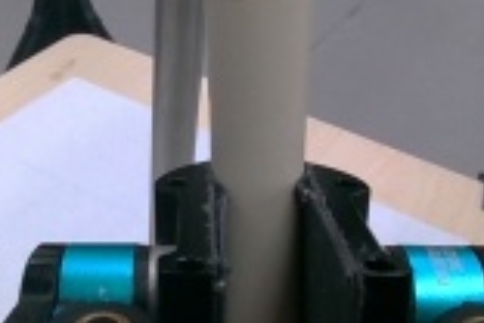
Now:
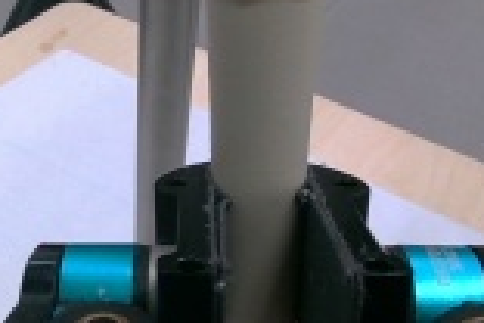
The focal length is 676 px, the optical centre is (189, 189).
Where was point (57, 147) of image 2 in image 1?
[70, 167]
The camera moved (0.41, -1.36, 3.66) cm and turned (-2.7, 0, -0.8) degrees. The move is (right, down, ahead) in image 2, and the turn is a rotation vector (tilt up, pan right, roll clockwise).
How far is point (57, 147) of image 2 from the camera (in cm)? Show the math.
Match in image 1: (70, 167)
Lens distortion: small
Without the rotation = (70, 167) rotated by (2.7, 0, 0.8) degrees = (70, 133)
Shift in y = 133 - 147 = -14 px
Pixels from centre = 133 - 189 = -56 px
Depth = (focal length · move down - pixels from centre · move ahead) / shift = (676 · (-1.36) - (-56) · 3.66) / (-14) = (-919.36 - (-204.96)) / (-14) = -714.4 / (-14) = 51.0 cm
